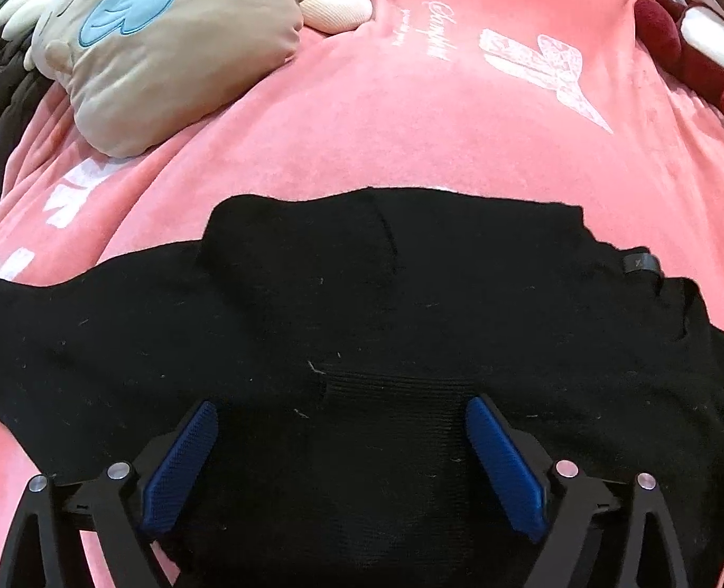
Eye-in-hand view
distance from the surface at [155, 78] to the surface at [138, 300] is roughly 20.9 cm
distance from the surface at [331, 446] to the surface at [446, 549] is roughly 5.5 cm
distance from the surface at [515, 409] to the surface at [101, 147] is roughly 38.1 cm
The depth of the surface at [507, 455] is 7.7 cm.
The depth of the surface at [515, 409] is 10.7 cm.
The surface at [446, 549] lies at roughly 8.2 cm from the camera.
